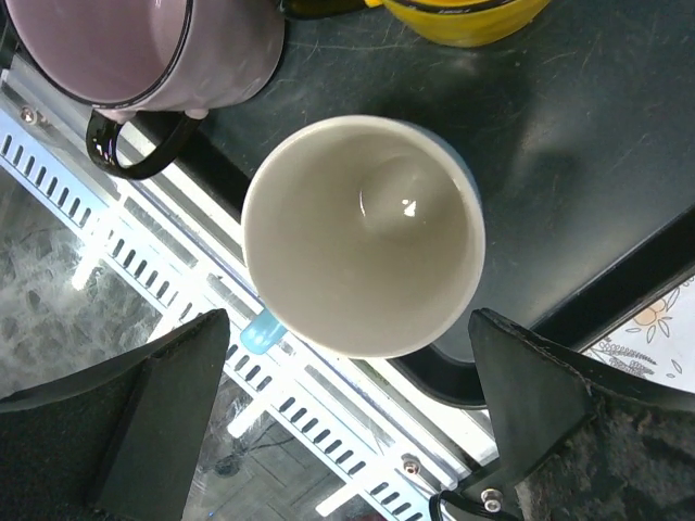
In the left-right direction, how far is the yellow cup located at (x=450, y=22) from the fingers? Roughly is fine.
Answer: Looks like 3 cm to the right.
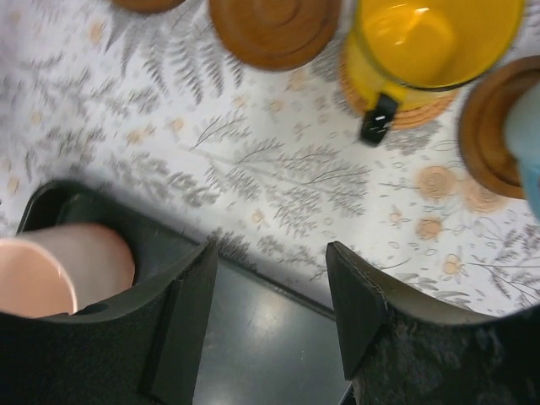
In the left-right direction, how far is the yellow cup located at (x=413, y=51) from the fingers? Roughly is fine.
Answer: Looks like 11 cm to the right.
